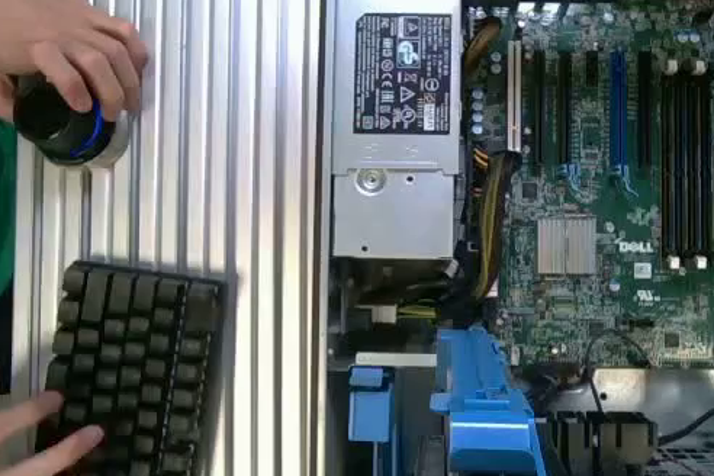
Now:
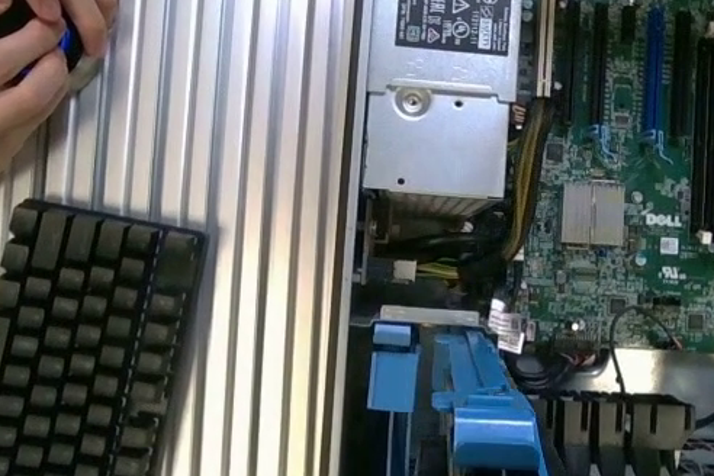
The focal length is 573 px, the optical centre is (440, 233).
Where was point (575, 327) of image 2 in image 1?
[556, 350]
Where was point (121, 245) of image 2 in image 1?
[153, 298]
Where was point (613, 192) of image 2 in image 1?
[584, 225]
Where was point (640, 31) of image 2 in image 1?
[605, 72]
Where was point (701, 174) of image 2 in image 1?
[670, 202]
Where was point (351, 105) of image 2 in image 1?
[320, 184]
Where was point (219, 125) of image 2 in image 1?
[232, 185]
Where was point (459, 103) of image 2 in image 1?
[410, 179]
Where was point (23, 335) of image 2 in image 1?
[79, 378]
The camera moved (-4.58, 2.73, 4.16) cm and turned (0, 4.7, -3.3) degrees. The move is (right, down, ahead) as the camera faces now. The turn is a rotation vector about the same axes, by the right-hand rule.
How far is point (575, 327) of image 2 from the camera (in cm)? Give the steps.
Match in image 1: (556, 350)
Lens distortion: small
Without the rotation = (556, 350) rotated by (0, -4.7, 3.3) degrees = (501, 354)
Disparity in x = 501 - 575 = -74 px
Pixels from centre = 501 - 440 = 61 px
Depth = (focal length * move right - pixels from centre * move ahead) / disparity = (573 * (-4.58) - 61 * 4.16) / (-74) = (-2624.34 - 253.76) / (-74) = -2878.1 / (-74) = 38.9 cm
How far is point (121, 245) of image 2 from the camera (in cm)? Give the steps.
Match in image 1: (153, 298)
Lens distortion: small
Without the rotation = (153, 298) rotated by (0, -4.7, 3.3) degrees = (88, 282)
Disparity in y = 282 - 245 = 37 px
Pixels from centre = 282 - 233 = 49 px
Depth = (focal length * move down - pixels from centre * move ahead) / disparity = (573 * 2.73 - 49 * 4.16) / 37 = (1564.29 - 203.84) / 37 = 1360.45 / 37 = 36.8 cm
